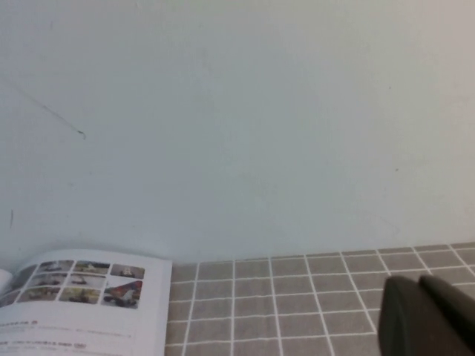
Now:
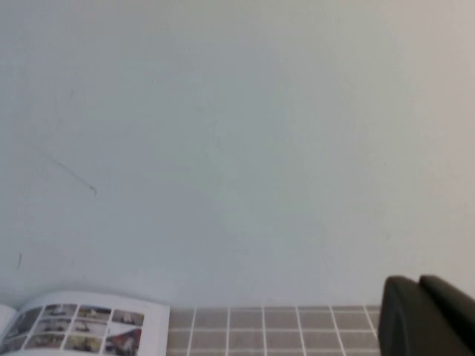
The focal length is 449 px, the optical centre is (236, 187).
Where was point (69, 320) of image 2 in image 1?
[65, 275]
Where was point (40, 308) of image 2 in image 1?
[35, 266]
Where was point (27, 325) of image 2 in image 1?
[21, 281]
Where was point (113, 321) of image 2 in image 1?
[112, 274]
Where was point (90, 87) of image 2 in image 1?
[70, 19]
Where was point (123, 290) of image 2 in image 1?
[122, 246]
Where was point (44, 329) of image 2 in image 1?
[39, 283]
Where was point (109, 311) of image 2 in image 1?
[107, 265]
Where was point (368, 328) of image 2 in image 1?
[382, 270]
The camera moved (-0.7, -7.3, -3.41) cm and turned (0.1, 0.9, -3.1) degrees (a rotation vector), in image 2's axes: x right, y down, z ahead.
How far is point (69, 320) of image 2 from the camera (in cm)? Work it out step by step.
In image 1: (65, 275)
Lens distortion: small
Corrected for the turn = (65, 275) rotated by (-0.1, -0.9, 3.1) degrees = (52, 267)
Parallax in y = 267 − 320 = -53 px
Pixels from centre = 267 − 187 = 80 px
Depth = (focal length × move down − pixels from centre × move ahead) / parallax = (449 × (-7.3) − 80 × (-3.41)) / (-53) = (-3277.7 − (-272.8)) / (-53) = -3004.9 / (-53) = 56.7 cm
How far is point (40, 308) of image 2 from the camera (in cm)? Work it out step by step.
In image 1: (35, 266)
Lens distortion: small
Corrected for the turn = (35, 266) rotated by (-0.1, -0.9, 3.1) degrees = (22, 256)
Parallax in y = 256 − 308 = -52 px
Pixels from centre = 256 − 187 = 69 px
Depth = (focal length × move down − pixels from centre × move ahead) / parallax = (449 × (-7.3) − 69 × (-3.41)) / (-52) = (-3277.7 − (-235.29)) / (-52) = -3042.41 / (-52) = 58.5 cm
